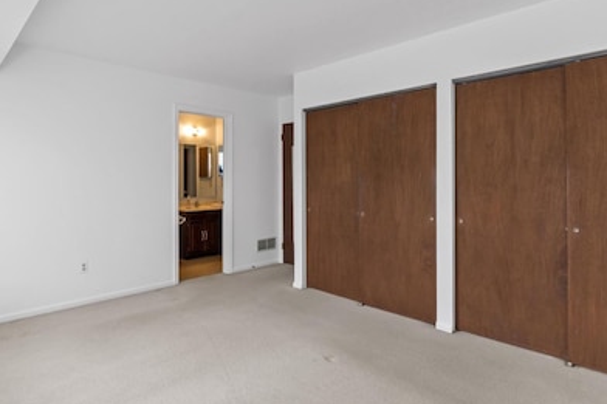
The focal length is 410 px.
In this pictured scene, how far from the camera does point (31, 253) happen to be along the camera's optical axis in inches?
145

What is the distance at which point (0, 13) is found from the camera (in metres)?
2.16

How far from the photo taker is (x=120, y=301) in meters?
4.18

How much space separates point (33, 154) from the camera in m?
3.64

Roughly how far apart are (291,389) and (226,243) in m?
3.01

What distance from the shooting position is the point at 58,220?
12.6ft

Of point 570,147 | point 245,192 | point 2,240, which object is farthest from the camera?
point 245,192

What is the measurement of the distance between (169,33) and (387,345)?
308 centimetres

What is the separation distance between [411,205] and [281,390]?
6.64 ft

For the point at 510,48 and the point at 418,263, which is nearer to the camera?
the point at 510,48

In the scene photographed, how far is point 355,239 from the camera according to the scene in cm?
432

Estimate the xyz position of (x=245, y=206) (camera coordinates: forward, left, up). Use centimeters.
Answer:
(553, 82, -5)

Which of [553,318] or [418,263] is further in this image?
[418,263]

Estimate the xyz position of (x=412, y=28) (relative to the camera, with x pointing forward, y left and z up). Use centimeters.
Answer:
(336, -89, 145)

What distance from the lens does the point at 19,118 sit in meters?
3.53

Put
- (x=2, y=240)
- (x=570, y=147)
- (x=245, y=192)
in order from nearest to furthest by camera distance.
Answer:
(x=570, y=147) → (x=2, y=240) → (x=245, y=192)

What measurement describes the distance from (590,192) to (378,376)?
185 centimetres

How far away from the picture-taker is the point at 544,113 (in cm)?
304

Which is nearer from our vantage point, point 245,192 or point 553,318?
point 553,318

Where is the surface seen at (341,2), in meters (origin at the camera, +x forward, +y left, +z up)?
(2.78, -0.25, 1.41)

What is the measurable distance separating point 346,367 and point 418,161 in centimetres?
187

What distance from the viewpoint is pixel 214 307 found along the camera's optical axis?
4.05 metres

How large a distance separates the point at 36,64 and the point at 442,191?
153 inches
